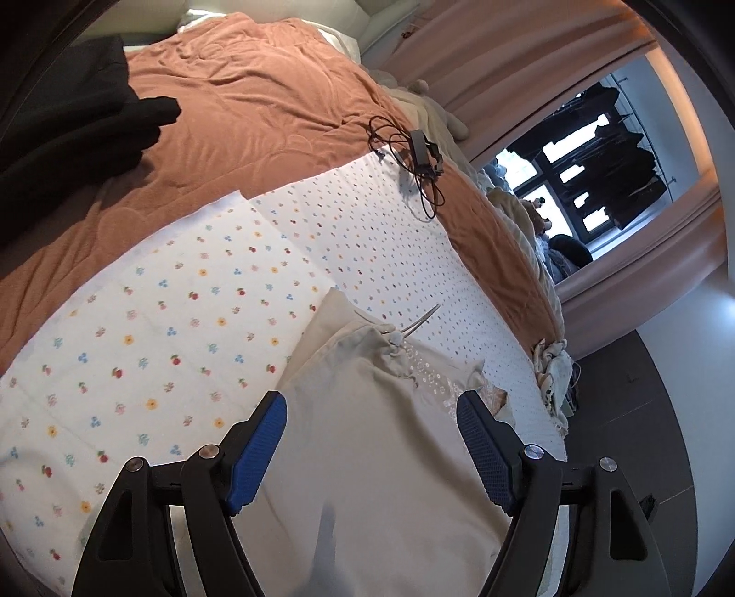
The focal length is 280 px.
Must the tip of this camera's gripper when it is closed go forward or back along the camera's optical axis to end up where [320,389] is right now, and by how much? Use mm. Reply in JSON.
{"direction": "forward", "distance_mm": 100}

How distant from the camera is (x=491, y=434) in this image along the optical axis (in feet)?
0.275

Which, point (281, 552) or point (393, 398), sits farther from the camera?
point (393, 398)

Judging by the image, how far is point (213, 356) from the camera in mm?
184

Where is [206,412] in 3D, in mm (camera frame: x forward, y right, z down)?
(161, -110, 64)

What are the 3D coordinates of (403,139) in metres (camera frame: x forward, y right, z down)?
(0.653, 0.092, -0.485)

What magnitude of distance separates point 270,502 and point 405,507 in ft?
0.457

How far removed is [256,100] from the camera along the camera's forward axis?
1.247 ft

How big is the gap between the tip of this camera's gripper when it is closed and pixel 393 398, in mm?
170

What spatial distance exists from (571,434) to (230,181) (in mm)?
2236

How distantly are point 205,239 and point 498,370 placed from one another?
648mm

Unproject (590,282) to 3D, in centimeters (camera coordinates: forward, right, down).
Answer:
(140.5, 143.0, -23.4)

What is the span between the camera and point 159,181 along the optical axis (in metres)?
0.197

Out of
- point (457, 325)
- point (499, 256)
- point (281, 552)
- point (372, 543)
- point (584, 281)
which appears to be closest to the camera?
point (281, 552)

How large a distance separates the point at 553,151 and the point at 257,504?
2.904 meters

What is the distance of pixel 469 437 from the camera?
10.1 centimetres

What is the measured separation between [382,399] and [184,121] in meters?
0.445

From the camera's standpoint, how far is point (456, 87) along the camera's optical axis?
3.570 feet

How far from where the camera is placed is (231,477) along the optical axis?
6.4cm

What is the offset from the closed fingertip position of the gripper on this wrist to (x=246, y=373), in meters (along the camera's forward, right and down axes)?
(0.070, -0.094, 0.007)

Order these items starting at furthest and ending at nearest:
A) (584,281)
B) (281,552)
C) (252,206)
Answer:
(584,281), (252,206), (281,552)

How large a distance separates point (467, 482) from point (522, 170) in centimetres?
265.3

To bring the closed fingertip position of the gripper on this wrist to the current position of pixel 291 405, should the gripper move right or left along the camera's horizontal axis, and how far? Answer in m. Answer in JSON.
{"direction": "left", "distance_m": 0.059}

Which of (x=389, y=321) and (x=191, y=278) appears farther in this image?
(x=389, y=321)

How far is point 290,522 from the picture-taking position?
15.1 centimetres

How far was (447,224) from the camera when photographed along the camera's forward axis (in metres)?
0.748

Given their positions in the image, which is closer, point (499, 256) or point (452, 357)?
point (452, 357)
